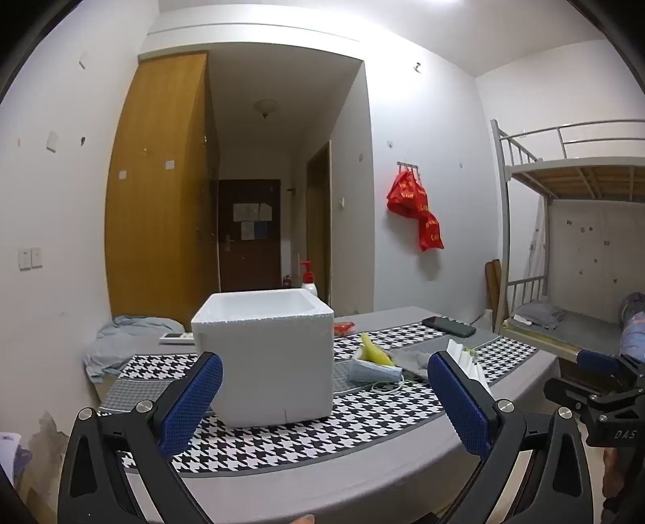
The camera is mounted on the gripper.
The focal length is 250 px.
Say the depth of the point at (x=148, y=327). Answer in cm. 121
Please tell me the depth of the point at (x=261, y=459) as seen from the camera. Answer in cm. 24
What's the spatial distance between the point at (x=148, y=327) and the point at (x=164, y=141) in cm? 119
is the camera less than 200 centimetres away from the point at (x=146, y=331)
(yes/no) yes
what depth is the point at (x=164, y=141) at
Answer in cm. 119
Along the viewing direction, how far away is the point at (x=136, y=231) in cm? 122
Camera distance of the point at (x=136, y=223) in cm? 122
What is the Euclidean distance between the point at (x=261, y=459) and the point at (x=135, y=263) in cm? 156
